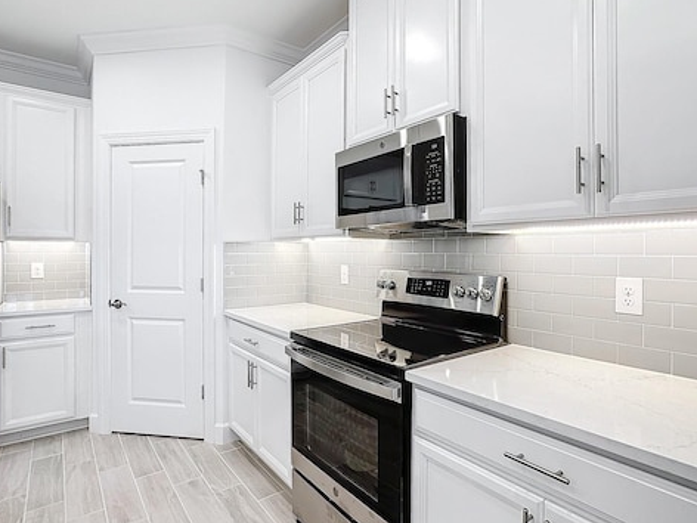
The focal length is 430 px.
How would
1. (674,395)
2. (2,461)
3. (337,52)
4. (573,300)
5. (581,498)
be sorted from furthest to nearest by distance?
(2,461) → (337,52) → (573,300) → (674,395) → (581,498)

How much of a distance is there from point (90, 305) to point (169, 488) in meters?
1.47

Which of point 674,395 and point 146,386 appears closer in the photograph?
point 674,395

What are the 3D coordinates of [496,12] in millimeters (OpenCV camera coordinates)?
(518, -864, 1457)

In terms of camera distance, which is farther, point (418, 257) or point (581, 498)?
point (418, 257)

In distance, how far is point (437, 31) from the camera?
65.7 inches

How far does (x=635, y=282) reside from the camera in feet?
4.63

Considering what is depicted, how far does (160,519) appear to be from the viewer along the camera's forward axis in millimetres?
2143

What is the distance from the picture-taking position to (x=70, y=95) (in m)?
3.57

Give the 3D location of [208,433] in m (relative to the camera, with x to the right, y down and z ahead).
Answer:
(-0.92, 1.14, 2.95)

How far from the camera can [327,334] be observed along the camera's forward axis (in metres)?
1.97

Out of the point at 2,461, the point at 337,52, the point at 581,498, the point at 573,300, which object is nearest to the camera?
the point at 581,498

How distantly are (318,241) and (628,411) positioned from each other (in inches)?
90.6

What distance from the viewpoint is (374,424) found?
5.12 ft

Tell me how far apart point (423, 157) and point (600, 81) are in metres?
0.65

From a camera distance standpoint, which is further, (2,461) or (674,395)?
(2,461)

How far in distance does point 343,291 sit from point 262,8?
1.83 meters

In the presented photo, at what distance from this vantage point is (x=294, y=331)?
2045mm

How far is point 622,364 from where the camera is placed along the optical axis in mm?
1448

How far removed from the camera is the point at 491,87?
1485mm

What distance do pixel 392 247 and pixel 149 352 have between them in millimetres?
1832

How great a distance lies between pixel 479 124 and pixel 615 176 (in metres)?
0.52

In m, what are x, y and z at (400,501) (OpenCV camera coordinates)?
(0.18, 0.80, 1.44)
